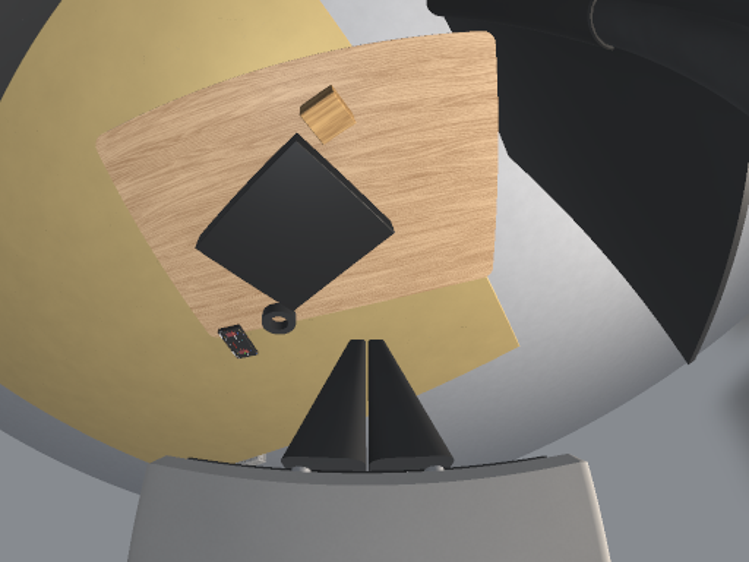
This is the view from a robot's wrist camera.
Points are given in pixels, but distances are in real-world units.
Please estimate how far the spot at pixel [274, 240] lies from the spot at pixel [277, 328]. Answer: approximately 0.19 m
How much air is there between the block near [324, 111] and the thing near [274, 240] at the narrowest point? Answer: approximately 0.02 m
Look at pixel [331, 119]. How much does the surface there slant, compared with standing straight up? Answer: approximately 90 degrees
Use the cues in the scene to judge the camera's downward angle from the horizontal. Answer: approximately 47 degrees
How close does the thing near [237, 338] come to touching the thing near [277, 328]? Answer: approximately 0.05 m
